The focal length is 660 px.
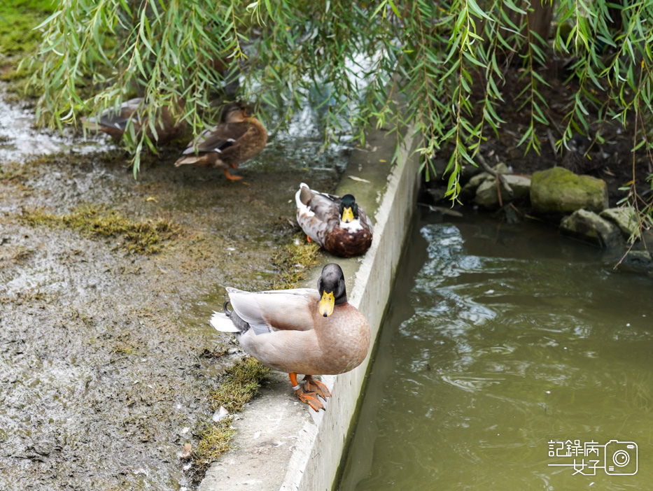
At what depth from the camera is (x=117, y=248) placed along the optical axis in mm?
4258

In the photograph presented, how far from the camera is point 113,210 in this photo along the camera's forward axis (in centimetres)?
472

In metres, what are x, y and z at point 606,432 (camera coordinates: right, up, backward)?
(1.60, -1.07, -3.76)

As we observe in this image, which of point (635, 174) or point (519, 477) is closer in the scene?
point (519, 477)

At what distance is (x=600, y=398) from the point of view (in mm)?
4039

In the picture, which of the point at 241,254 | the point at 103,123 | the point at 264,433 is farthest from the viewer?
the point at 103,123

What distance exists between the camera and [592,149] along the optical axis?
673cm

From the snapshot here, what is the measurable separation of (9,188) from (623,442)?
4.51 meters

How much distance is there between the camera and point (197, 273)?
4.04 meters

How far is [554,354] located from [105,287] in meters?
2.93

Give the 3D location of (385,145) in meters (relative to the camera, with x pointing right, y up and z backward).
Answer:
(0.52, 0.89, -5.85)

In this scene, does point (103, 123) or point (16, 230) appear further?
point (103, 123)

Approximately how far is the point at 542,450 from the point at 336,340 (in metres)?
1.63

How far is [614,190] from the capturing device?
632cm

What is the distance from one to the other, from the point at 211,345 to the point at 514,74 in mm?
5679

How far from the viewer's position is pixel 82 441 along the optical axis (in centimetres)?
272

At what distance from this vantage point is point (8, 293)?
3.70m

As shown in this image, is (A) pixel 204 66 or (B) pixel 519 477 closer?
(B) pixel 519 477

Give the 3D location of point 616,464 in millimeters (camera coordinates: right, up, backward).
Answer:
(1555, -1177, -3527)

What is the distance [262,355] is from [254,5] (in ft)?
5.25

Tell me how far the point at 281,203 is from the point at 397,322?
125 centimetres

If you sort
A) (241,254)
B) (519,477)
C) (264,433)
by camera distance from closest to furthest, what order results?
(264,433), (519,477), (241,254)

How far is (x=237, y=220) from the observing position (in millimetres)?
4707
